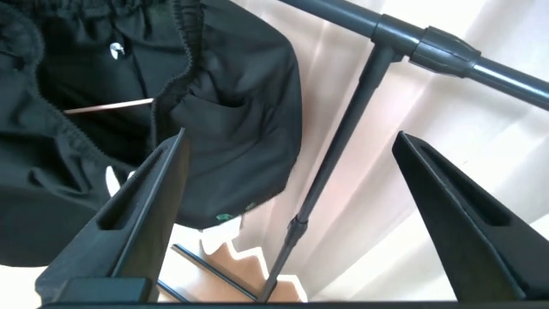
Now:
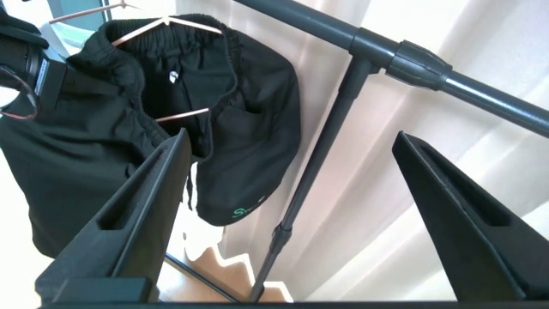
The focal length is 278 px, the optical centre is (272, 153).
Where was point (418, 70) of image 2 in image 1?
[444, 57]
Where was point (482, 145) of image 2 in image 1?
[506, 137]
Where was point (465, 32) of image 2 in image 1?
[490, 18]
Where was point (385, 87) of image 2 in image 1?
[403, 78]
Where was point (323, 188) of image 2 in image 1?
[338, 182]
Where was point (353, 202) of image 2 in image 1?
[369, 196]
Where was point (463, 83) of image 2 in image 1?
[492, 69]
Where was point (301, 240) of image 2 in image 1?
[316, 234]
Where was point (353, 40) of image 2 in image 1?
[376, 28]
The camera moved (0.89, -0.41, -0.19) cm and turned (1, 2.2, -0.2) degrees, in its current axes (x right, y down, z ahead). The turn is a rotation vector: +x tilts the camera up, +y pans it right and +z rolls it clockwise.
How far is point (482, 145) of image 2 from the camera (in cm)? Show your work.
Match in image 1: (506, 137)
Lens distortion: small
Corrected for the turn = (506, 137) rotated by (-1, -2.2, 0.2) degrees = (488, 143)
Disparity in x = 488 - 482 = 6 px, too small to triangulate
Depth by eye ≈ 46.0 cm
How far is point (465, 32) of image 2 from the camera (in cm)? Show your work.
Match in image 1: (490, 18)
Lens distortion: small
Corrected for the turn = (490, 18) rotated by (-1, -2.2, 0.2) degrees = (472, 28)
Disparity in x = 472 - 465 = 7 px, too small to triangulate
Depth by eye ≈ 37.6 cm
